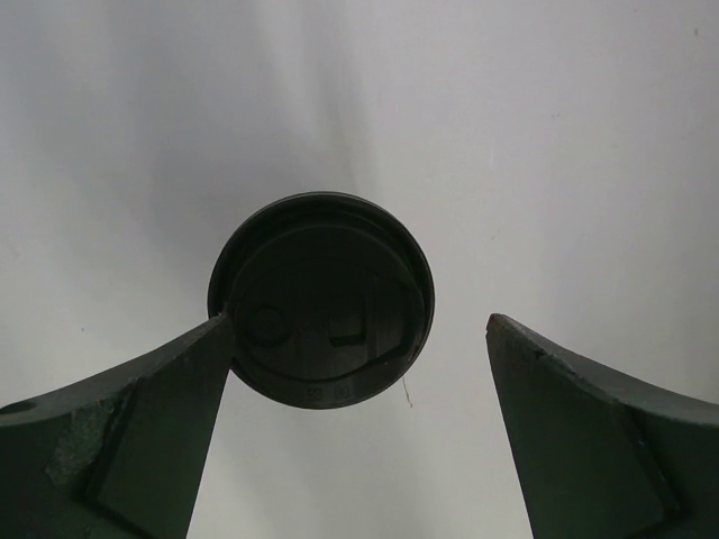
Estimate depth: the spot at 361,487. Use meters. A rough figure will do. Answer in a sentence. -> The distance between the lens and the spot at 361,487 is 0.30 m.
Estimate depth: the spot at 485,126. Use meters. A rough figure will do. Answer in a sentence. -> The distance between the lens and the spot at 485,126 is 0.25 m.
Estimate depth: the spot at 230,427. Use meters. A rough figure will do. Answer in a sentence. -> The distance between the lens and the spot at 230,427 is 0.28 m.
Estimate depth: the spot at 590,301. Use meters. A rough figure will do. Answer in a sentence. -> The distance between the lens and the spot at 590,301 is 0.29 m.
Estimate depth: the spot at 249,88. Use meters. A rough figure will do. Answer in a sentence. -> The distance between the lens and the spot at 249,88 is 0.23 m.
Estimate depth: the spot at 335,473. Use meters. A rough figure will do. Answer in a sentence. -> The distance between the lens and the spot at 335,473 is 0.30 m.
